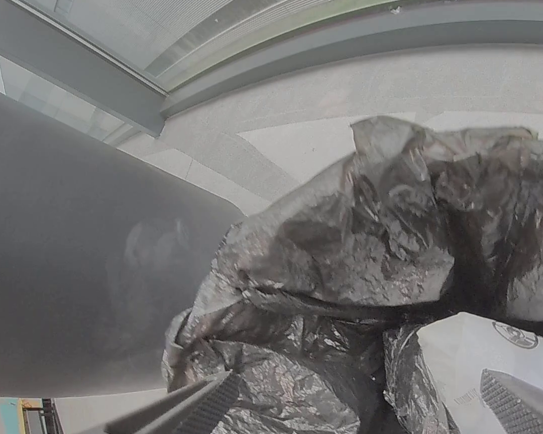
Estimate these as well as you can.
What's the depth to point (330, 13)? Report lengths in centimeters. It's roughly 47.2 cm from the lens.
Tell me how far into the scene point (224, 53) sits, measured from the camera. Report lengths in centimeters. Around 71.1 cm.
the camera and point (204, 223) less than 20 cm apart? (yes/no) no
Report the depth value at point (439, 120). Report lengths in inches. It's 12.1 in away.
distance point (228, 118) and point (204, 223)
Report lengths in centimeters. Just about 43.5 cm.
